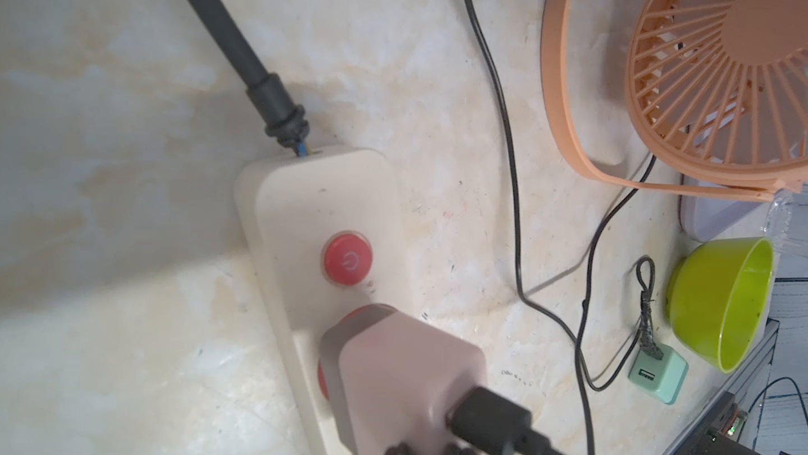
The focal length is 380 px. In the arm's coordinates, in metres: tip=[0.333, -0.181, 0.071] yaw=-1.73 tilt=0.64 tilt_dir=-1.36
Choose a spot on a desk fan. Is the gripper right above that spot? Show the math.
Desk fan: pixel (785, 65)
Where the gripper would land: (416, 453)
Offset right in the picture ≈ 0.171 m
Offset up in the picture ≈ 0.099 m
Picture right, in the arm's axes = (cos(yaw), sin(yaw)) = (cos(-1.73), sin(-1.73)) = (-0.159, -0.987)
Picture up, in the arm's axes = (-sin(yaw), cos(yaw)) = (0.987, -0.159)
Move = offset right × picture right + offset up × picture up = 0.171 × (-0.159, -0.987) + 0.099 × (0.987, -0.159) = (0.071, -0.185) m
Target = tip + move = (0.333, -0.181) + (0.071, -0.185) = (0.404, -0.366) m
Length of the move = √(0.071² + (-0.185)²) = 0.198 m
Lined up (within 0.02 m)? 0.198 ≥ 0.02, so no
